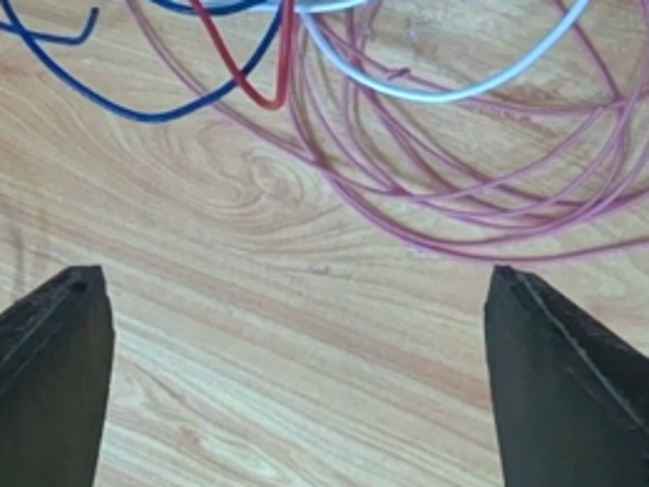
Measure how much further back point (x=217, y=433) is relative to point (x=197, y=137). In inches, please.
about 1.8 inches
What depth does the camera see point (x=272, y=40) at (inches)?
about 9.6 inches
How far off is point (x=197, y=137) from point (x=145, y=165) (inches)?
about 0.7 inches
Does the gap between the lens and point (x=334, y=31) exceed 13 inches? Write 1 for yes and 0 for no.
0
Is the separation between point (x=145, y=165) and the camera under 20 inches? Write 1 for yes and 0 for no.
1
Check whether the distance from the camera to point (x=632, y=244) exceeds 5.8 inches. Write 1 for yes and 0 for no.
1
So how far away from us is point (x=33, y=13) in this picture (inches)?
about 10.6 inches
